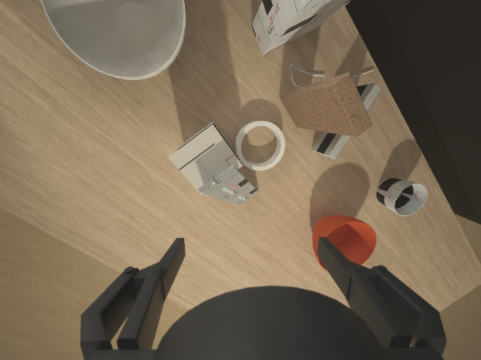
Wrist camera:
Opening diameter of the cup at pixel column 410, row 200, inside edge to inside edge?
7.3 cm.
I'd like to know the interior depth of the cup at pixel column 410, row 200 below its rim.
4.8 cm.
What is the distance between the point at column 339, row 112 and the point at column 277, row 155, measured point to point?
15.7 cm.
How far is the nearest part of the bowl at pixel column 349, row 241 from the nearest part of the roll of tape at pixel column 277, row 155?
17.3 cm.
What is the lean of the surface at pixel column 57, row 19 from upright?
9 deg.
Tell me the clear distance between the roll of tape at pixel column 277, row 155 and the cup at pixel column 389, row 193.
25.9 cm.
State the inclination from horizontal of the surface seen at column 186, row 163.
0 deg.
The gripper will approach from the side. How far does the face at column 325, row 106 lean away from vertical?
0 deg.
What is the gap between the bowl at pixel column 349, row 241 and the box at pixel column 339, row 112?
20.3 cm.
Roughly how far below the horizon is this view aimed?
69 deg.
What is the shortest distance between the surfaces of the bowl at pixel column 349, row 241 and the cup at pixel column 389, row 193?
6.5 cm.
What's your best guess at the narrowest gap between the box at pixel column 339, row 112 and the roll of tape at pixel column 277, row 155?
3.4 cm.
